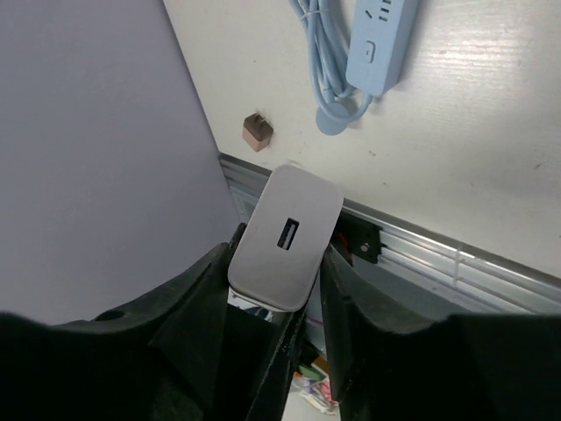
With the gripper opened to 0.04 metres, will the small brown plug fit between the fingers? Answer in JSON.
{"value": false}
From this vantage point, how far off is the small brown plug in m? Answer in JSON.
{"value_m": 0.519}
How far do you reckon the small brown plug located at (258, 131) is from the white adapter located at (382, 24) in m? Answer in JSON.
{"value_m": 0.273}
